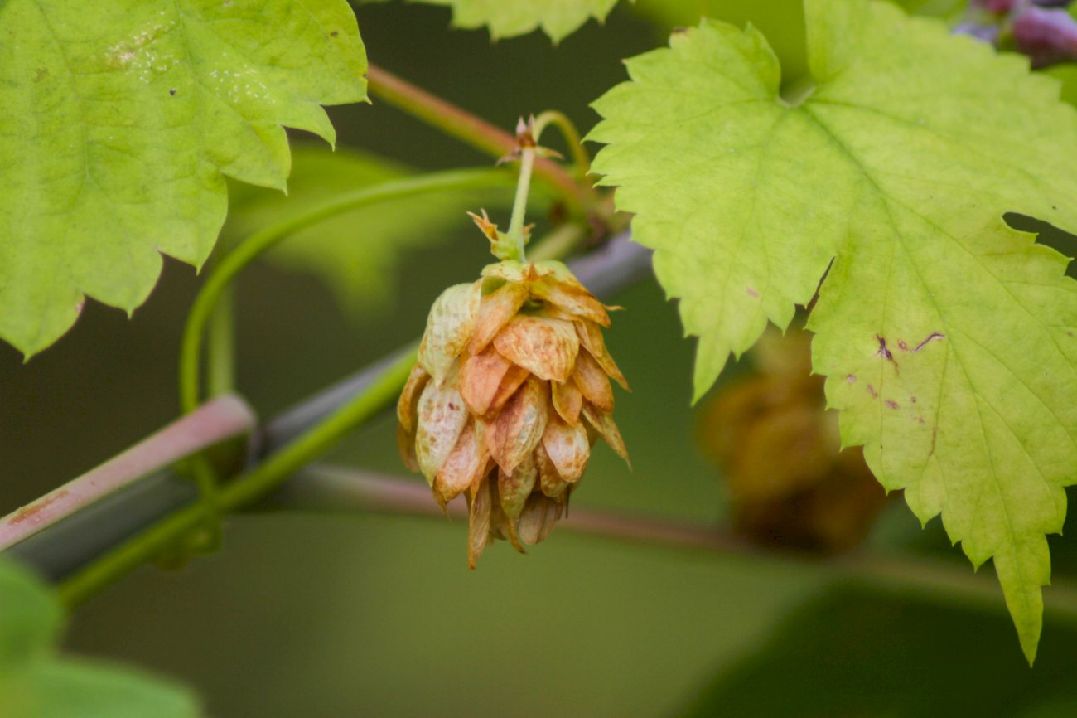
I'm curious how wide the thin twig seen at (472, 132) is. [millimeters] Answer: 3 mm
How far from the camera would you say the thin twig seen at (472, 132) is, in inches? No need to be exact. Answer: 7 in
